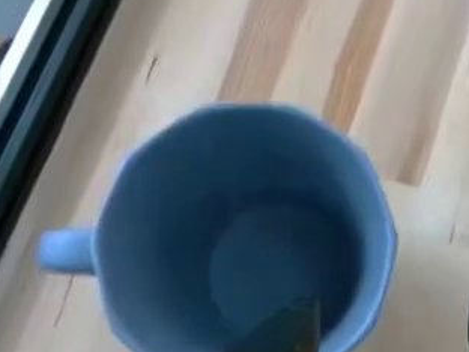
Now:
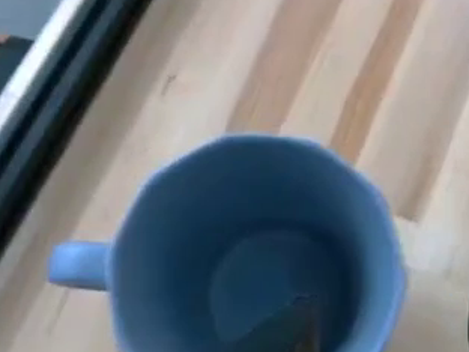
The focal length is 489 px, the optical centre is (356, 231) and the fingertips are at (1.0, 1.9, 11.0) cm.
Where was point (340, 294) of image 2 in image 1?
[336, 261]
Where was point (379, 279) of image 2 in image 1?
[374, 249]
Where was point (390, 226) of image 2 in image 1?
[382, 198]
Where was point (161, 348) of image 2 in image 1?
[161, 331]
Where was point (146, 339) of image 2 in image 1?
[144, 323]
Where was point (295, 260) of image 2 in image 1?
[292, 232]
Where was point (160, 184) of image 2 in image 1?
[137, 163]
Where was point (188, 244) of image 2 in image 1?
[178, 224]
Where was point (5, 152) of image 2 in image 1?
out of view
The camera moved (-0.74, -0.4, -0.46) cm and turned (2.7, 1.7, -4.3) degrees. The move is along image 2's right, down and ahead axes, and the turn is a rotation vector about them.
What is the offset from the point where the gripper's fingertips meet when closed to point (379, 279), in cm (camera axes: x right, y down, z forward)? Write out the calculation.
In image 1: (374, 249)
Lens distortion: small
Corrected for the turn = (374, 249) rotated by (-2.7, -1.7, 4.3) degrees = (357, 273)
Parallax in x = 357 - 379 = -22 px
Pixels from centre = 357 - 356 = 1 px
Depth = (focal length * move right - pixels from centre * move ahead) / parallax = (489 * (-0.74) - 1 * (-0.46)) / (-22) = (-361.86 - (-0.46)) / (-22) = -361.4 / (-22) = 16.4 cm
Right of the camera = (x - centre x) * depth / focal length = (379 - 356) * 16.4 / 489 = 0.8 cm
Down from the camera = (y - centre y) * depth / focal length = (279 - 231) * 16.4 / 489 = 1.6 cm
Offset = (right, down, depth) - fingertips = (0.8, 1.6, 16.4) - (1.0, 1.9, 11.0) = (-0.2, -0.3, 5.4) cm
Is that point where the fingertips would close? no
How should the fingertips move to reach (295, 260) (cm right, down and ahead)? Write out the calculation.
In image 1: (292, 232)
Lens distortion: small
Corrected for the turn = (292, 232) rotated by (-2.7, -1.7, 4.3) degrees = (276, 250)
Parallax in x = 276 - 295 = -19 px
Pixels from centre = 276 - 356 = -80 px
Depth = (focal length * move right - pixels from centre * move ahead) / parallax = (489 * (-0.74) - (-80) * (-0.46)) / (-19) = (-361.86 - 36.8) / (-19) = -398.66 / (-19) = 21.0 cm
Right of the camera = (x - centre x) * depth / focal length = (295 - 356) * 21.0 / 489 = -2.6 cm
Down from the camera = (y - centre y) * depth / focal length = (260 - 231) * 21.0 / 489 = 1.2 cm
Offset = (right, down, depth) - fingertips = (-2.6, 1.2, 21.0) - (1.0, 1.9, 11.0) = (-3.6, -0.7, 10.0) cm
Is that point where the fingertips would close? no
